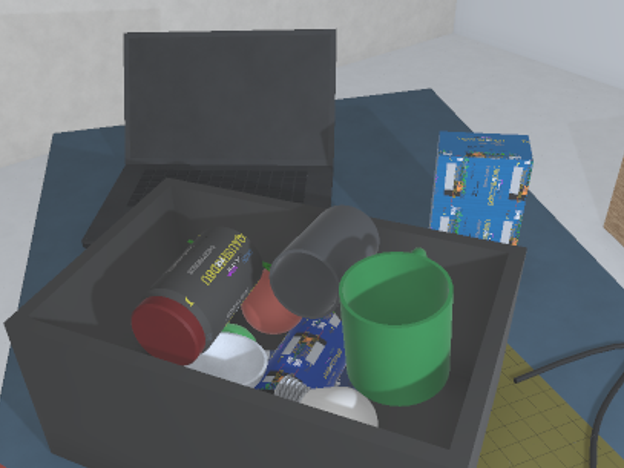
The camera sees the box at x=480, y=184 at a depth of 784 millimetres.
Relative to the camera, the laptop at x=227, y=115 sits at a depth of 1094 millimetres.
As the crow flies, the jar at x=197, y=296 to the box at x=480, y=184 is 377 millimetres.
When the spot at pixel x=26, y=316 and the spot at pixel x=158, y=69 are compared by camera distance, the farther is the spot at pixel x=158, y=69.
